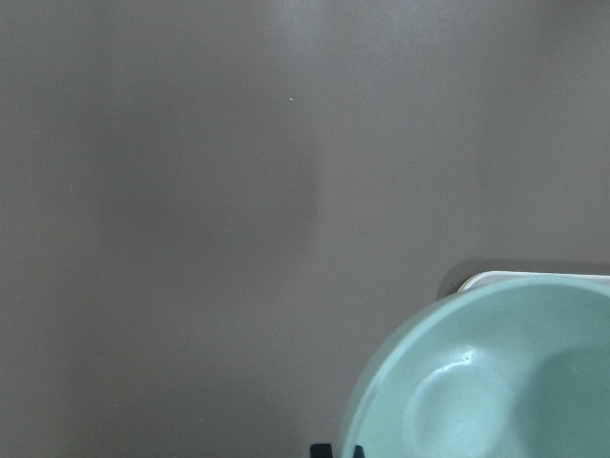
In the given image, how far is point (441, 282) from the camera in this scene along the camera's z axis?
1.117 feet

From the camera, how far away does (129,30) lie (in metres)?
0.289

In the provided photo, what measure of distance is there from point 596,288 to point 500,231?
0.173 m

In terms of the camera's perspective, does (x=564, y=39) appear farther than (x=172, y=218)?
Yes

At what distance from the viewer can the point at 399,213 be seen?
1.089ft

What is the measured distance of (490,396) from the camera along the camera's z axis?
19.6 centimetres

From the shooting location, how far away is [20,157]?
277mm

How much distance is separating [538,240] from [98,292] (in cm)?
33.2

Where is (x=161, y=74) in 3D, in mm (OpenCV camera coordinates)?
(-95, -104, 294)

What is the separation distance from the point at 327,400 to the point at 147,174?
20.3 centimetres

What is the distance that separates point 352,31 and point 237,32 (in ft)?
0.270

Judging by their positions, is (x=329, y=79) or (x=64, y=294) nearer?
(x=64, y=294)

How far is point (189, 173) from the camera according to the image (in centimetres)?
29.9

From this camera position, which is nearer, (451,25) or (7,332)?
(7,332)

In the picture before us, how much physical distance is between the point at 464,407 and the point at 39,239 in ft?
0.864

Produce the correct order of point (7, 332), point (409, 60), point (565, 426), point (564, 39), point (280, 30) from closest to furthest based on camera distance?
1. point (565, 426)
2. point (7, 332)
3. point (280, 30)
4. point (409, 60)
5. point (564, 39)

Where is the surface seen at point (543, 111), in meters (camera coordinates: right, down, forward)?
(0.192, -0.097, 0.357)

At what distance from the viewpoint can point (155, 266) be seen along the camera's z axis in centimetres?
29.5

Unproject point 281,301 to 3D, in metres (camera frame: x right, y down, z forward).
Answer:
(-0.017, 0.050, 0.314)

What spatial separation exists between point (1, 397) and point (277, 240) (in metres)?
0.201

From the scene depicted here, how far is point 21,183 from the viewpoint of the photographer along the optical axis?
277mm

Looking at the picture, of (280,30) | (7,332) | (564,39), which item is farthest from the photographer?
(564,39)

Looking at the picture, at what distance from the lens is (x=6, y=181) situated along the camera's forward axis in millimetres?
275
